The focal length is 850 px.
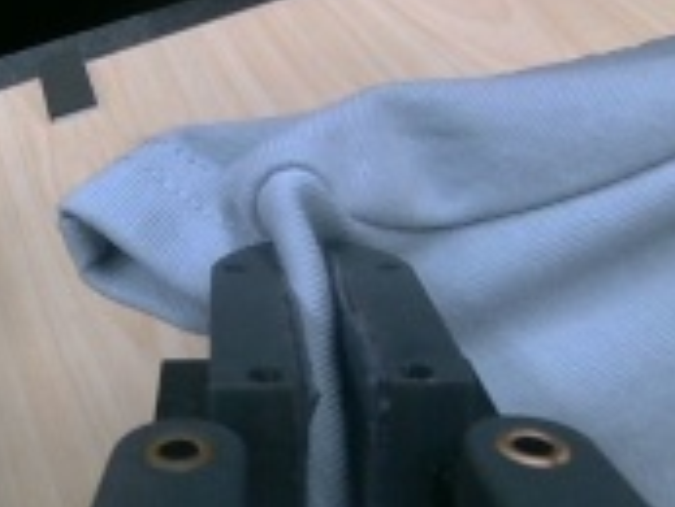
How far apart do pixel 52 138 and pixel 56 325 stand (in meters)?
0.103

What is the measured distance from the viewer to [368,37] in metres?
0.365

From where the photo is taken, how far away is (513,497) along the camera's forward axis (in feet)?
0.217

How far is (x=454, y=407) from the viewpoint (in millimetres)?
80

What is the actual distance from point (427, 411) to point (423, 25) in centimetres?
31.0

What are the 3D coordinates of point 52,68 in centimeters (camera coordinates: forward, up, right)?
(37.2, 8.4, -12.9)

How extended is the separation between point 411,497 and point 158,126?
0.277m

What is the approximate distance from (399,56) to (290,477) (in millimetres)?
293

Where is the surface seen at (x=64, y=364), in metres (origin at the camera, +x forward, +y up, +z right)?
(0.255, -0.035, -0.085)

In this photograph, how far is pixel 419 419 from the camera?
0.079 meters

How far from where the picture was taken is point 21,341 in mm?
263

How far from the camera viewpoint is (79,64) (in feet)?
1.225

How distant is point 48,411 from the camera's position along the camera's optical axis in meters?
0.244

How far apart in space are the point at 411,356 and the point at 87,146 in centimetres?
27.6

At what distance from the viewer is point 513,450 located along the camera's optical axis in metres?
0.073

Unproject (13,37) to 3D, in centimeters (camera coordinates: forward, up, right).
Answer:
(129.9, 34.6, -51.5)

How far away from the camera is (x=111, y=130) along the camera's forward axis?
0.337 m
